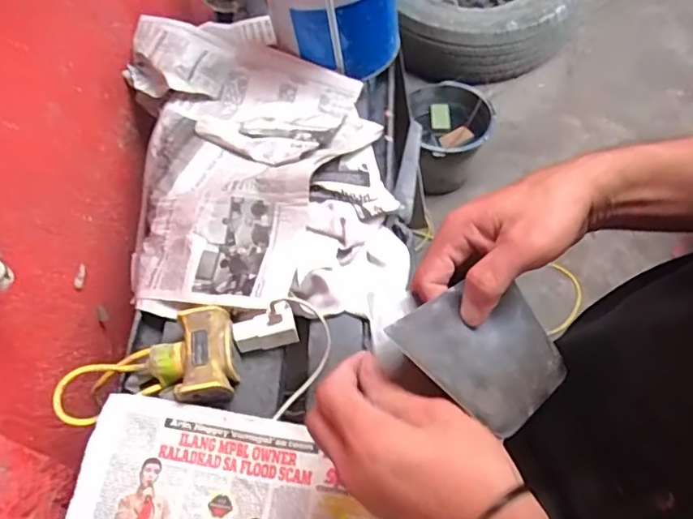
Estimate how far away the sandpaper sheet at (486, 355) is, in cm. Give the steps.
Opposite edges: (419, 306), (533, 414)
Physical size ~ 10.7 cm
Size in pixels = sqrt((533 - 419)**2 + (414 - 306)**2) = 157 px
Focal length ~ 570 px
Depth = focal length * physical size / size in pixels = 570 * 10.7 / 157 = 38.8 cm
